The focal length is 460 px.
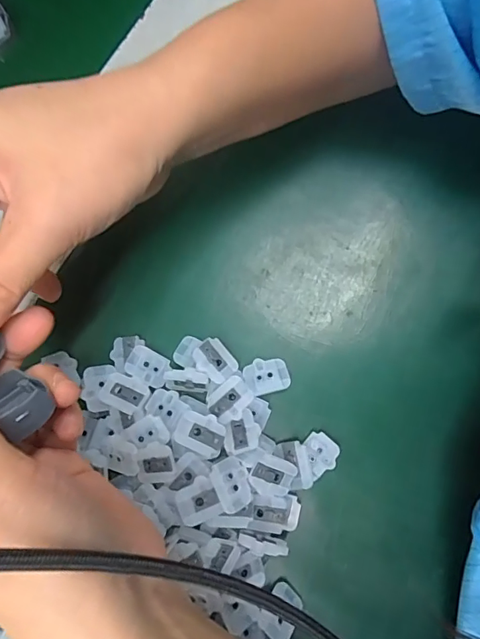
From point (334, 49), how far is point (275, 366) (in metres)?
0.14

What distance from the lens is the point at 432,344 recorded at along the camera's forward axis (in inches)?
9.49

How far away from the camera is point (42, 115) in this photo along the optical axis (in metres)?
0.14

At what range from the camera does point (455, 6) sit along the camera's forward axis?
198 millimetres

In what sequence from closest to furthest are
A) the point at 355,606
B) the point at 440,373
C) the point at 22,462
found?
the point at 22,462 < the point at 355,606 < the point at 440,373

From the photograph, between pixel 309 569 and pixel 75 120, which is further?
pixel 309 569

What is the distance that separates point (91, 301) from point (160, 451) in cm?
9.0

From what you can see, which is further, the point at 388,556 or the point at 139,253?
the point at 139,253

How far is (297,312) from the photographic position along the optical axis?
25.8cm

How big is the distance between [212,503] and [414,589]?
0.10m

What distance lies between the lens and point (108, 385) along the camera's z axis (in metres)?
0.21

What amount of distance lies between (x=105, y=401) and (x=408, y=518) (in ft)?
0.50

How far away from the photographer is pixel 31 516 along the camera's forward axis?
12.8cm

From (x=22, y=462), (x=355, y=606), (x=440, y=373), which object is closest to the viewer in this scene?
(x=22, y=462)

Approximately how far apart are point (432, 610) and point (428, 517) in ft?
0.12

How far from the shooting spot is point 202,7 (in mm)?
269

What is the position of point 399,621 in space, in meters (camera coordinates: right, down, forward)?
(0.070, 0.134, 0.207)

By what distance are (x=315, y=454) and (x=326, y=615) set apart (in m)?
0.07

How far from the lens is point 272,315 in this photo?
10.21 inches

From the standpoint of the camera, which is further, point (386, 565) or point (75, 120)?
point (386, 565)

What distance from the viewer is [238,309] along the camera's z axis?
25.9 centimetres

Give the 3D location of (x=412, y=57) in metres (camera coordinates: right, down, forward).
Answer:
(0.074, -0.112, 0.200)

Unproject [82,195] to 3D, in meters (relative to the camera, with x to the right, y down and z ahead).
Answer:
(-0.052, -0.041, 0.148)
